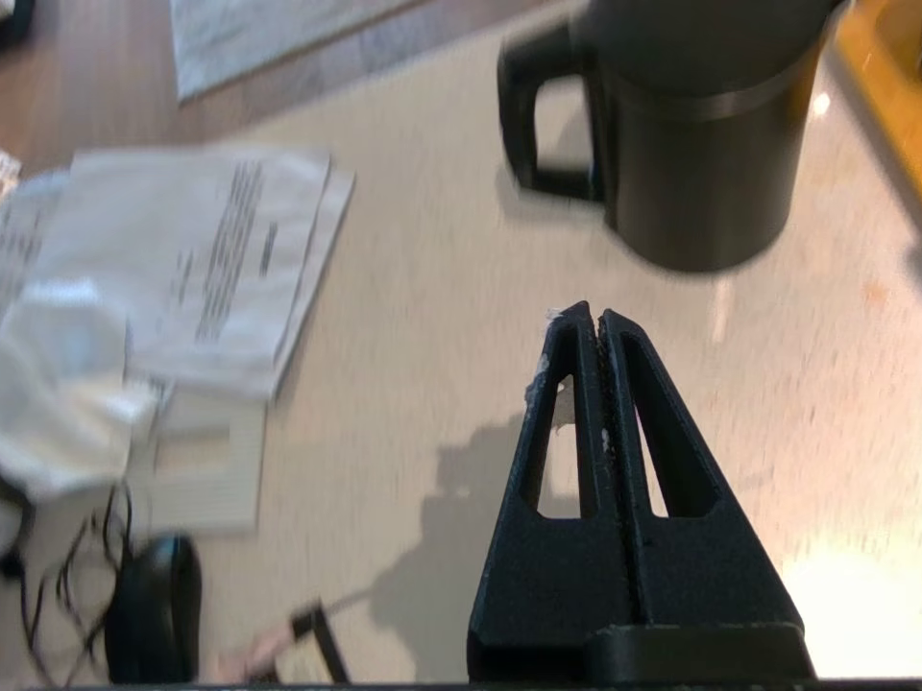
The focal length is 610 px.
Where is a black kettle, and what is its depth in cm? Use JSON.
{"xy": [690, 126], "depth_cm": 30.8}
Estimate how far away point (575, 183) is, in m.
0.432
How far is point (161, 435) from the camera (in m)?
0.509
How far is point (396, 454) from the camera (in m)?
0.461
